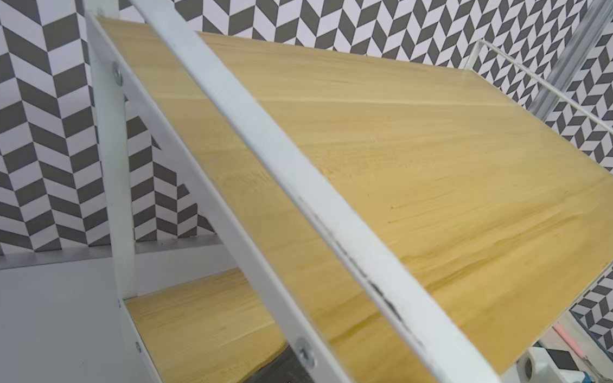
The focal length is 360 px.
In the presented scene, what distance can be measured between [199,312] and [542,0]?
64.8cm

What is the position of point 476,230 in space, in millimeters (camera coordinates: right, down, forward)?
(77, 16, 152)

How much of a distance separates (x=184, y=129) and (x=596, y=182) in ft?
0.903

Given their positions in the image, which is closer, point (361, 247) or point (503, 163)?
point (361, 247)

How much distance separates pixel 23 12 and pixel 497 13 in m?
0.559

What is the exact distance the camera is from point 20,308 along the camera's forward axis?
0.427 metres

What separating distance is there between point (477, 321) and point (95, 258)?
49.7 cm

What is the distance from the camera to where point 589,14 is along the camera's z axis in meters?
0.627

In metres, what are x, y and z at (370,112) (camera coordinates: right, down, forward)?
(0.037, -0.039, 0.202)

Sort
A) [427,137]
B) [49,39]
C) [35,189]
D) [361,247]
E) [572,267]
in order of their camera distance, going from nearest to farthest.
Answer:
[361,247], [572,267], [427,137], [49,39], [35,189]

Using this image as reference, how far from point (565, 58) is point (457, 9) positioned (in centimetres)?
32.6

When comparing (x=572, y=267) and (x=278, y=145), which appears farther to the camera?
(x=572, y=267)

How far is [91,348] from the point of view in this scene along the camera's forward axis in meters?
0.407

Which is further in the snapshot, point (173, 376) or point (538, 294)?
point (173, 376)

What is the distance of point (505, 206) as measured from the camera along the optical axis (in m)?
0.175

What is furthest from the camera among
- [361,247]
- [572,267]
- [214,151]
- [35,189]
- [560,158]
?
[35,189]

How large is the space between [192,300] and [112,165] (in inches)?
5.76

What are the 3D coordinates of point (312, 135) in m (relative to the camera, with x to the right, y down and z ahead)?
(0.004, -0.022, 0.168)

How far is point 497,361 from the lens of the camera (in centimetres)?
10.1

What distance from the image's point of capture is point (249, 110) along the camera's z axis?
110 mm

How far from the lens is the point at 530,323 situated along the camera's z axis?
11.7 cm

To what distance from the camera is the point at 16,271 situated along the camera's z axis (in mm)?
459

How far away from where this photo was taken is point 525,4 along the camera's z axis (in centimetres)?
55.7
